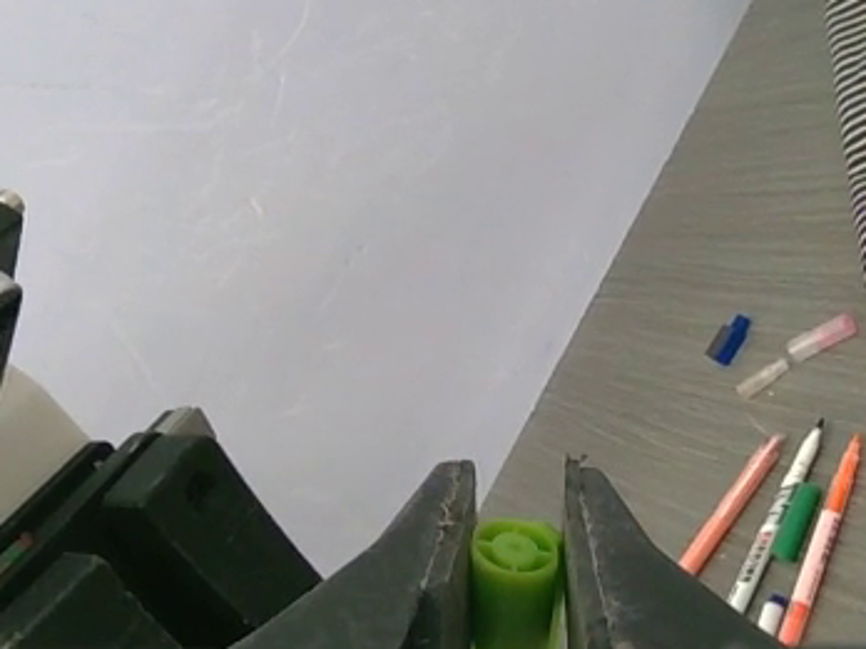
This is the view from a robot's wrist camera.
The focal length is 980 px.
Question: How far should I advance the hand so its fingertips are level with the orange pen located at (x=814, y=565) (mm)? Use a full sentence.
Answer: Along the tool axis, the orange pen located at (x=814, y=565) sits beyond the tool tip by 149 millimetres.

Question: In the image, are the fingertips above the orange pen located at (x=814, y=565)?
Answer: Yes.

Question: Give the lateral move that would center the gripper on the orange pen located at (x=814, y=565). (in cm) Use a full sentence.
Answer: To line the gripper up with the orange pen located at (x=814, y=565), it needs to move 14.3 centimetres right.

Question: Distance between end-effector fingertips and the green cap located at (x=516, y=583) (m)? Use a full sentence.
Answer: The separation between the fingertips and the green cap located at (x=516, y=583) measures 0.025 metres.

